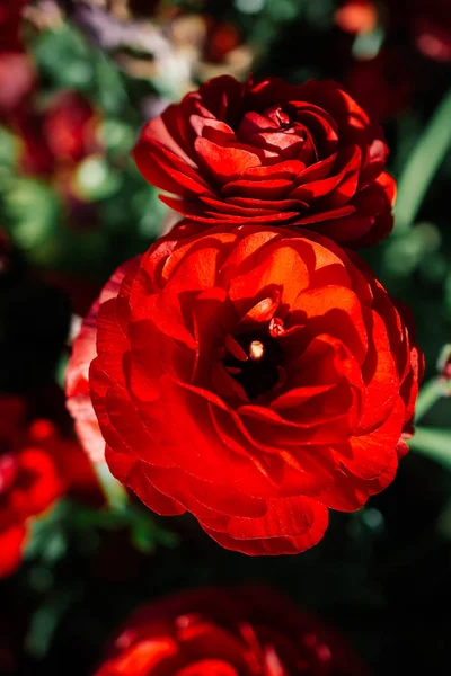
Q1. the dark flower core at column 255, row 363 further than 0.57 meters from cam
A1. No.

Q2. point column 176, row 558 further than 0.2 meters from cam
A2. Yes.

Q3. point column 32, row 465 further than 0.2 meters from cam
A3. Yes.

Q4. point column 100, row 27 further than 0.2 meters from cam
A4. Yes.

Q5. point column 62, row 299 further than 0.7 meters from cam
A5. No.

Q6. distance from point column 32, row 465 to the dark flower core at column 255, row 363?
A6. approx 9.5 centimeters

